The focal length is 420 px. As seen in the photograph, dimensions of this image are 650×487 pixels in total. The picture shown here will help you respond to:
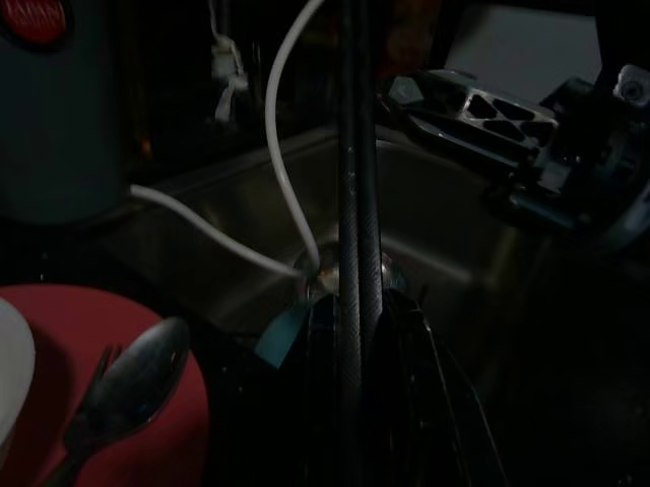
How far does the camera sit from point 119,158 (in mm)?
359

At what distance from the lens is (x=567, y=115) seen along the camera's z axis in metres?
0.152

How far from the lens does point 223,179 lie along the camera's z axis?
0.508 meters

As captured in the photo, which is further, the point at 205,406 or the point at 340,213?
the point at 205,406

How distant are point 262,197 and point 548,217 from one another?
0.434m

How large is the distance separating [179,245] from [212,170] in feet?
0.350

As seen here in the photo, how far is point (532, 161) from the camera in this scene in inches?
5.99

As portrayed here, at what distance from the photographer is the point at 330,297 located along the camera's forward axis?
10.0 centimetres

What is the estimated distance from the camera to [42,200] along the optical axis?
319mm

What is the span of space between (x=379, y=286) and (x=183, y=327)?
0.177 meters

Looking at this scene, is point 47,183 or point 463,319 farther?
point 463,319

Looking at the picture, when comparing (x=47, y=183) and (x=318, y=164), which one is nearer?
(x=47, y=183)

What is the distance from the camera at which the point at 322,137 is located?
650 mm

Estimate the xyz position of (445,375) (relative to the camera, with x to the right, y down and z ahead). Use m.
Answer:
(0.020, 0.024, 0.072)

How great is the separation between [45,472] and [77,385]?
4.2 centimetres

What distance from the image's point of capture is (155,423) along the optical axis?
0.624 feet

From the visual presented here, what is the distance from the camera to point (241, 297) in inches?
21.48

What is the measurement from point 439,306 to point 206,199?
1.165ft

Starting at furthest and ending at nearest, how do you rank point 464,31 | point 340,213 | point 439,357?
point 464,31
point 340,213
point 439,357

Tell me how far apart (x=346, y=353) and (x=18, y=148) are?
321 mm

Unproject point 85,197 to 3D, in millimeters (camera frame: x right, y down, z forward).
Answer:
(-205, -35, 339)

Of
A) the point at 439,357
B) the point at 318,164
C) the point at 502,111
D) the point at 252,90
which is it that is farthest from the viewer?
the point at 318,164

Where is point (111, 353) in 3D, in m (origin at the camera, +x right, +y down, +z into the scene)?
(-0.119, 0.062, 0.218)
